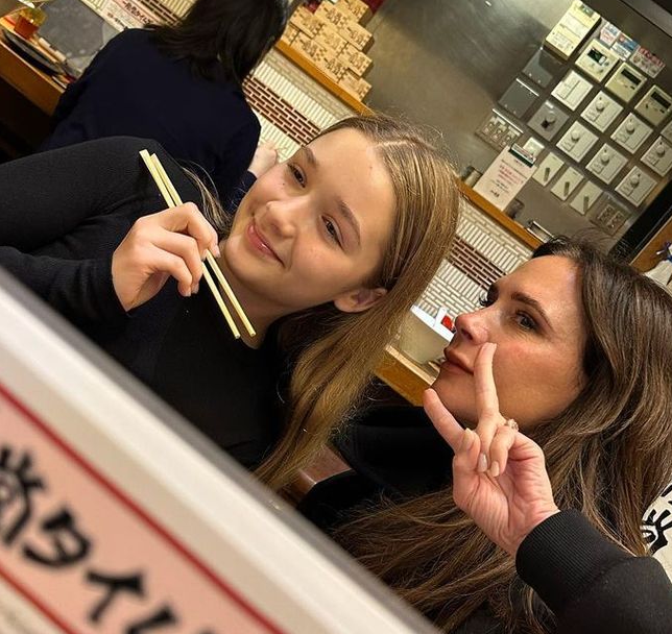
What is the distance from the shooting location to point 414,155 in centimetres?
185

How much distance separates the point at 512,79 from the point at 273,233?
4704 millimetres

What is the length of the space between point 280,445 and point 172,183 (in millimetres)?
585

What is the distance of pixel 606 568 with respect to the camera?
1202 mm

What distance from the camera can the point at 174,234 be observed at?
1.49 metres

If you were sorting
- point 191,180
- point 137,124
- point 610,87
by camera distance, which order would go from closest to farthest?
point 191,180 < point 137,124 < point 610,87

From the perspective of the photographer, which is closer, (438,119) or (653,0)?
(653,0)

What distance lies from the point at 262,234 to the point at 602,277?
73 centimetres

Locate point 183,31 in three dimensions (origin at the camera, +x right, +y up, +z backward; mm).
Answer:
(-550, 1021, -3447)

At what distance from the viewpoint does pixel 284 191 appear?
174cm

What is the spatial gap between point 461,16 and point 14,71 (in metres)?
3.05

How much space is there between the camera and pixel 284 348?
2001 mm

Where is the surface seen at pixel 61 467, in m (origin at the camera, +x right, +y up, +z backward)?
(-0.14, -0.08, -0.47)

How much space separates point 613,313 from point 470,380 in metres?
0.32

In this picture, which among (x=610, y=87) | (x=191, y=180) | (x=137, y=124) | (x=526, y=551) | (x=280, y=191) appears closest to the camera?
(x=526, y=551)

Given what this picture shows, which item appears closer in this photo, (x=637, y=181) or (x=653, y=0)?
(x=653, y=0)

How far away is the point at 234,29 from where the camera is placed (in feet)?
11.2

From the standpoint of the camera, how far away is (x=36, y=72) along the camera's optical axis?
13.3 ft

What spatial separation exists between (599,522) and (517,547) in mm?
490

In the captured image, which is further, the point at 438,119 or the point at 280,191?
the point at 438,119

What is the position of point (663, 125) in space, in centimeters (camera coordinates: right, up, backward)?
(191, 112, -582)

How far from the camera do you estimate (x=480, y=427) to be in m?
1.51

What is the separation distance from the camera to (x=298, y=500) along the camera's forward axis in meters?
2.57
